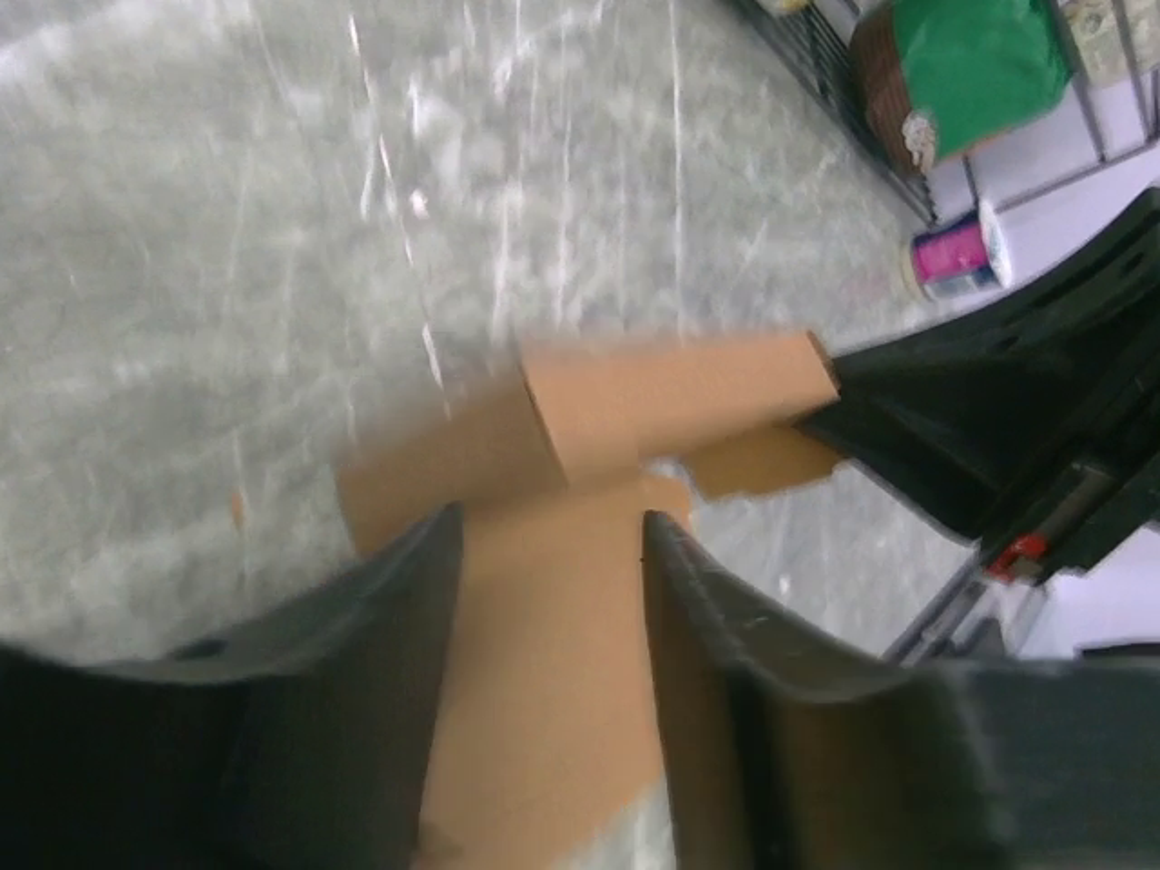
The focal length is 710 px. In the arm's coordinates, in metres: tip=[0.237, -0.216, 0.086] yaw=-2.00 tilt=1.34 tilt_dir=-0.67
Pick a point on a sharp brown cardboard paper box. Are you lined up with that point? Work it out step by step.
Sharp brown cardboard paper box: pixel (546, 751)
Spot straight below the gripper: (374, 563)
Error right in the picture ~ 0.066 m
Error up in the picture ~ -0.050 m
Picture right, in the arm's axes = (cos(yaw), sin(yaw)) = (cos(-2.00), sin(-2.00)) = (-0.416, -0.909)
Picture up, in the arm's axes = (-sin(yaw), cos(yaw)) = (0.909, -0.416)
Move = error right * picture right + error up * picture up = 0.066 * (-0.416, -0.909) + (-0.050) * (0.909, -0.416) = (-0.073, -0.039) m
Target = tip + move = (0.237, -0.216) + (-0.073, -0.039) = (0.164, -0.255) m
Distance to move = sqrt((-0.073)**2 + (-0.039)**2) = 0.083 m
Lined up (within 0.02 m)? 0.083 >= 0.02, so no
